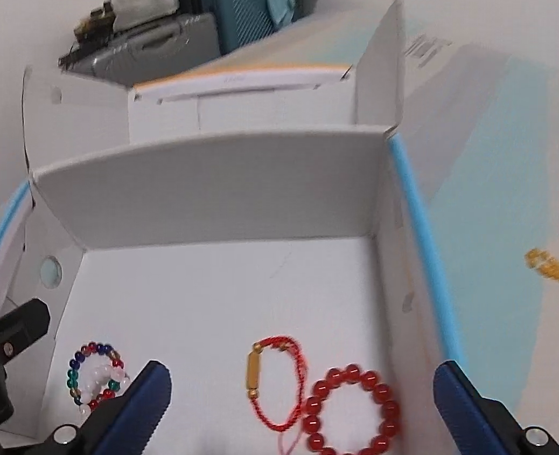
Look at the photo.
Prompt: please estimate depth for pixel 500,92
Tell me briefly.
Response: 0.635 meters, roughly.

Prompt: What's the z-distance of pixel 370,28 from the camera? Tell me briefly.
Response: 0.942 meters, roughly.

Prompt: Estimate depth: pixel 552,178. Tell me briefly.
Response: 0.399 meters from the camera.

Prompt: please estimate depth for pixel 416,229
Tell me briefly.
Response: About 0.171 meters from the camera.

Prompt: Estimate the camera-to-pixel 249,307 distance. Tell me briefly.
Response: 0.276 meters, roughly.

